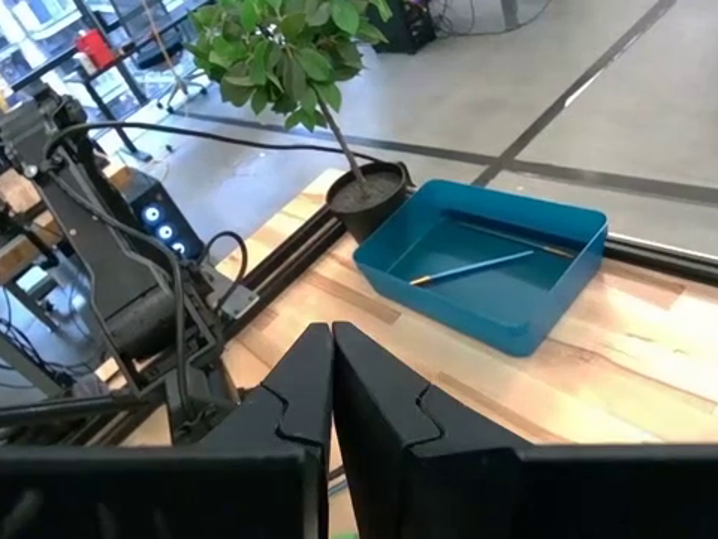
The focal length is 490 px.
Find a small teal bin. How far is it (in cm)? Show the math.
Position in the image: (501, 304)
Edge pixels: (399, 210), (578, 294)
Size in the image = √((578 - 399)² + (294 - 210)²) = 198 px
True size ≈ 25.6 cm
Depth = focal length × true size / size in the image = 490 × 25.6 / 198 = 63.4 cm
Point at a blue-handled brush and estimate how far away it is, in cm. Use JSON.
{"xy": [492, 262], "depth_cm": 63.1}
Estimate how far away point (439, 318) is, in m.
0.59
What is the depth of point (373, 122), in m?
2.99
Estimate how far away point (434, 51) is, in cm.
334.0
